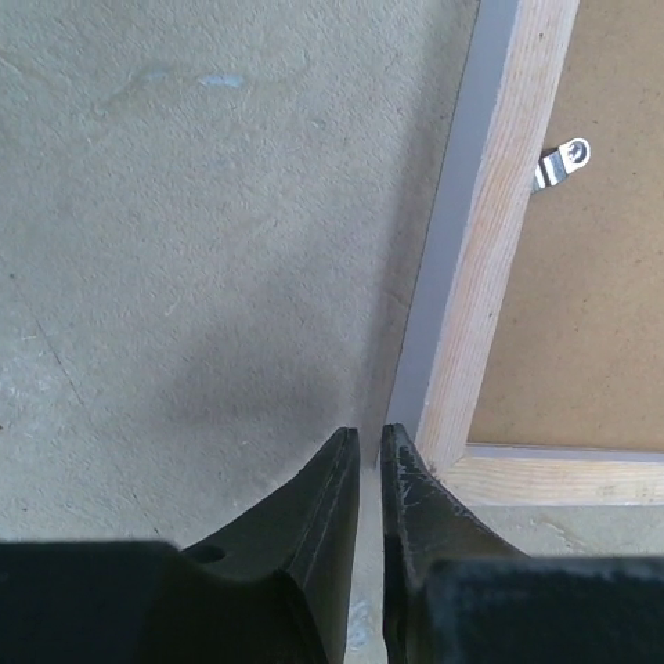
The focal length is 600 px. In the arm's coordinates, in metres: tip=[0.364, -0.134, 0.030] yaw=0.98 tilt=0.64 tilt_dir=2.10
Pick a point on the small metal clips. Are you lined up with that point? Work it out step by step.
Small metal clips: at (562, 159)
Where the gripper would land if lowered vertically: (354, 411)
Error right in the image ≈ 0.055 m
Error up in the image ≈ 0.067 m
Image right, in the arm's axes = (cos(yaw), sin(yaw)) = (cos(0.98), sin(0.98)) = (0.557, 0.830)
Image up, in the arm's axes = (-sin(yaw), cos(yaw)) = (-0.830, 0.557)
Move = error right · image right + error up · image up = 0.055 · (0.557, 0.830) + 0.067 · (-0.830, 0.557) = (-0.025, 0.083) m
Target = tip + move = (0.364, -0.134) + (-0.025, 0.083) = (0.339, -0.051) m
Distance to move = √((-0.025)² + 0.083²) = 0.087 m
Lined up (within 0.02 m)? 0.087 ≥ 0.02, so no
